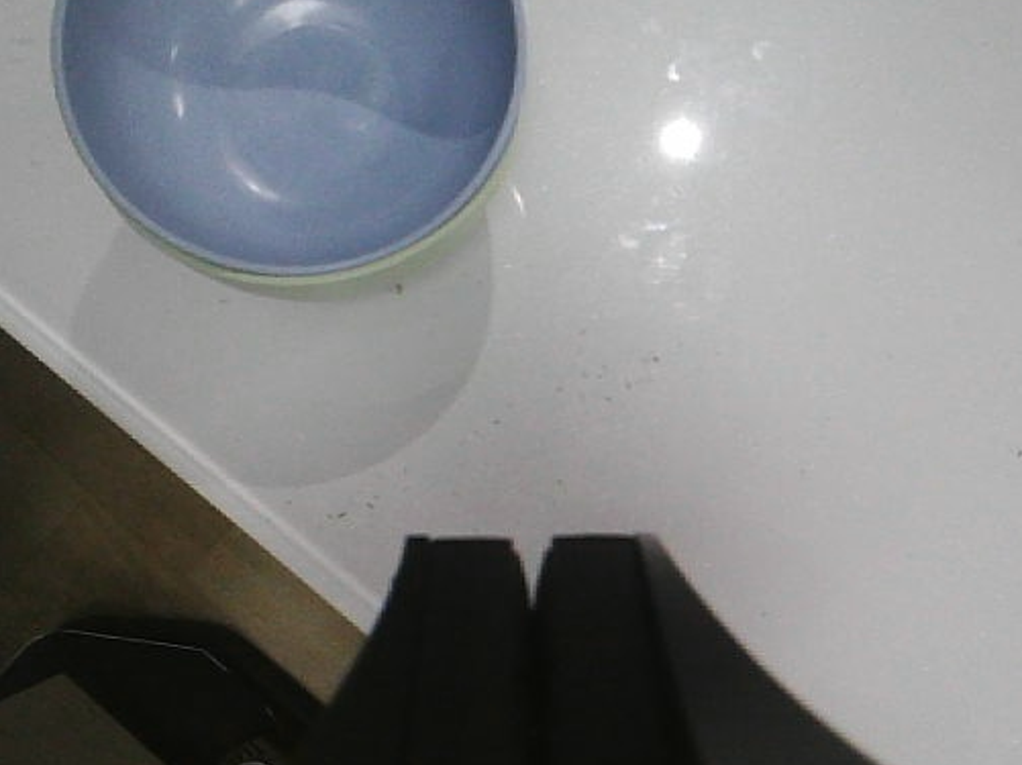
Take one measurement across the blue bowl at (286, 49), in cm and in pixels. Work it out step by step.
Physical span: about 13.3 cm
Opposite edges: (56, 76), (519, 76)
Span in the image = 519 - 56 = 463 px
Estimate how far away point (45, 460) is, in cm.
108.4
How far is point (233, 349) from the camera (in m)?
0.340
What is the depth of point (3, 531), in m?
1.057
